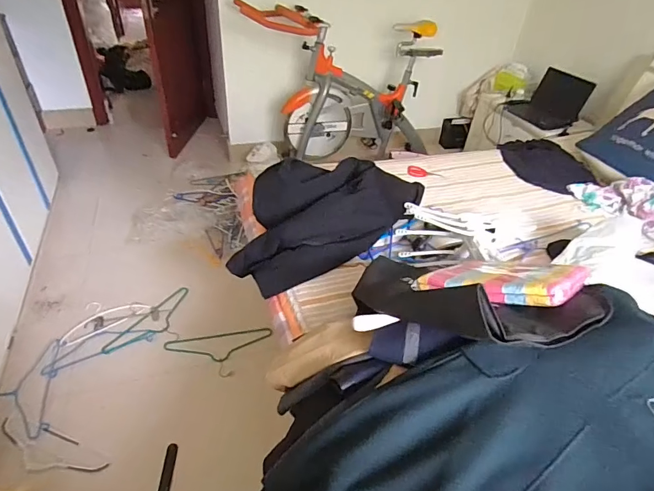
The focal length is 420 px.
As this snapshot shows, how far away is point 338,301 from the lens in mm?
1189

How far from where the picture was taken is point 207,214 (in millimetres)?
2263

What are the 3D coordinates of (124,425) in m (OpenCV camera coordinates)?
(-0.693, 0.617, 1.425)

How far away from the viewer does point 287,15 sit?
7.039 ft

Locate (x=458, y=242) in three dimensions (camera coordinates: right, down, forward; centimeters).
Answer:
(46.1, -1.0, 145.2)

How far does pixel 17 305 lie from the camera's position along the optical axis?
1.674 meters

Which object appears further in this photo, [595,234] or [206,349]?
[206,349]

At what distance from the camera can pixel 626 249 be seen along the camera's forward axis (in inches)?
50.66

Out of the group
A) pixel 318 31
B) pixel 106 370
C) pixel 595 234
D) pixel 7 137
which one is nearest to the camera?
pixel 595 234

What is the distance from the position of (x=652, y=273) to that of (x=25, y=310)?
2.313m

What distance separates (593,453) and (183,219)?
80.37 inches

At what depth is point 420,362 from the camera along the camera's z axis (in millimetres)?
844

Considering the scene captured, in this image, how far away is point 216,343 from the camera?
167.2cm

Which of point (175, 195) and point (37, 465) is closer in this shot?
point (37, 465)

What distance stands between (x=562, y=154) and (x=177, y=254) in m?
2.037

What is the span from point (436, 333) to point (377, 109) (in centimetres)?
213.3

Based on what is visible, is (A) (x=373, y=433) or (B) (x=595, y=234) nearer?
(A) (x=373, y=433)

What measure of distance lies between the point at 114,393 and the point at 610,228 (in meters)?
1.815

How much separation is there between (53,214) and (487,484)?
2.390m

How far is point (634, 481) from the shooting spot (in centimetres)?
61.6

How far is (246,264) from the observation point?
133.0 cm

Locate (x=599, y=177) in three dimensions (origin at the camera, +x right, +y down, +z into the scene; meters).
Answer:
(1.287, -0.320, 1.954)

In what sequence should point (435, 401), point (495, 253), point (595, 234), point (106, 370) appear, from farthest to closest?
point (106, 370), point (595, 234), point (495, 253), point (435, 401)
